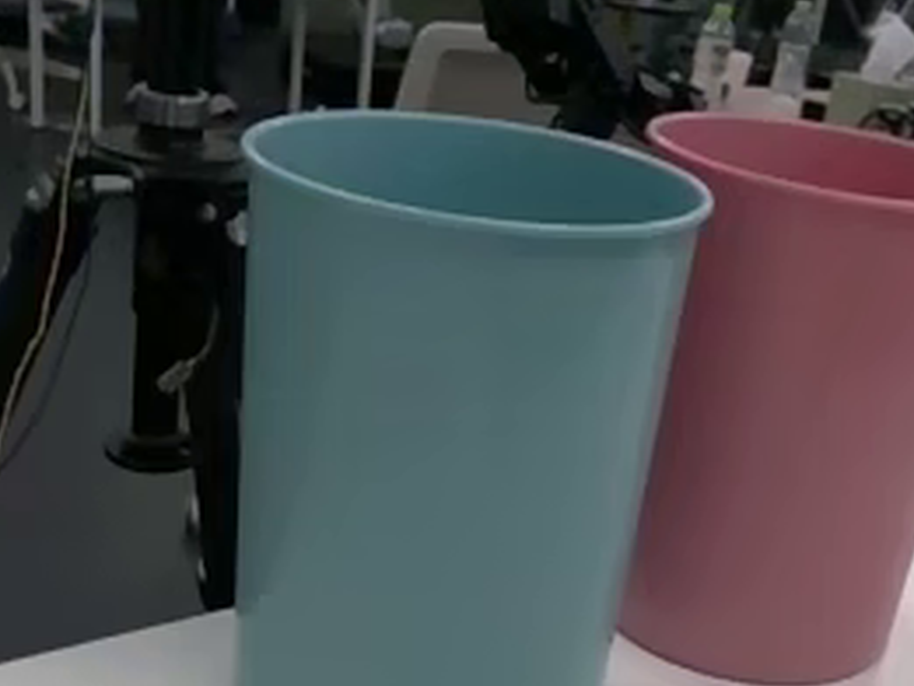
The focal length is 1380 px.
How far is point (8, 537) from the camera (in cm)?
243.7
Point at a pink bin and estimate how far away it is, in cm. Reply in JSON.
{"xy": [814, 386], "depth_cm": 55.2}
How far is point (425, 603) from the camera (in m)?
0.468
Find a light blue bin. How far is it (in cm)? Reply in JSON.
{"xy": [449, 439], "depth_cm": 44.0}
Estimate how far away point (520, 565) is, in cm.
46.9
